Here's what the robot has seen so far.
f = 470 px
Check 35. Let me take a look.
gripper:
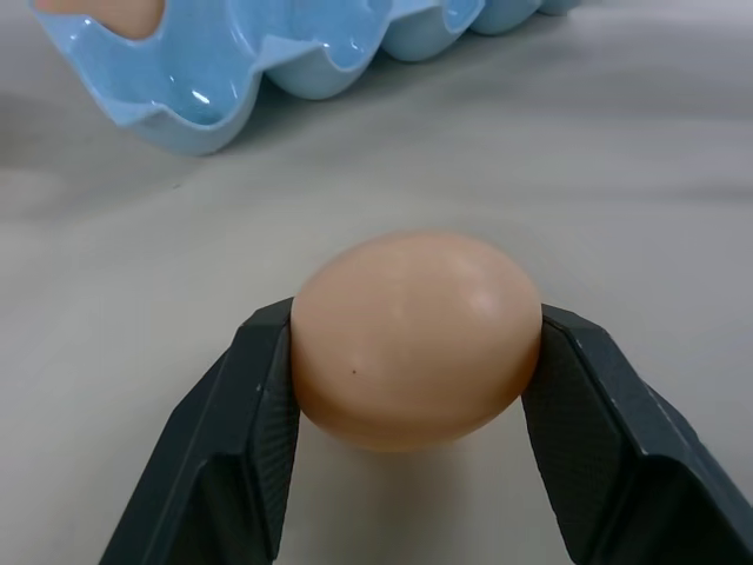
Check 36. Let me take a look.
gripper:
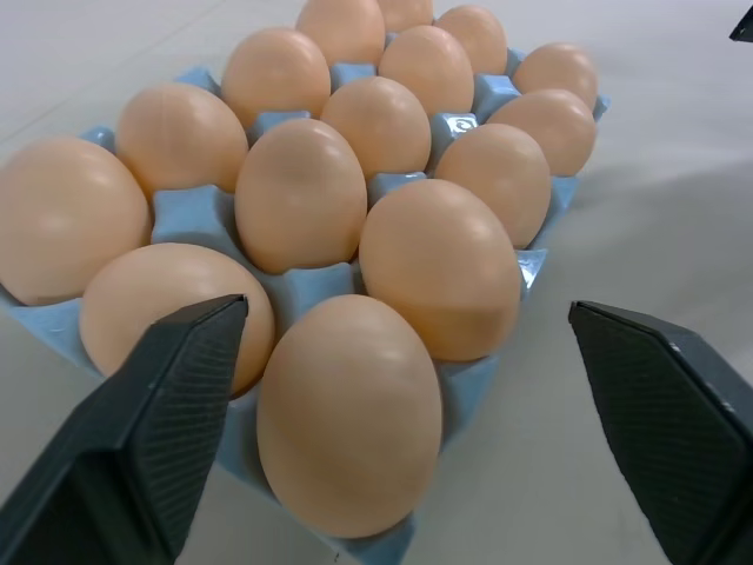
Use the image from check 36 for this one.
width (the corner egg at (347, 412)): 1.5 inches
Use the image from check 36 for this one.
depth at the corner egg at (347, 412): 3.4 inches
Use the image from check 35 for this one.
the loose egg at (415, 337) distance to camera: 2.9 inches
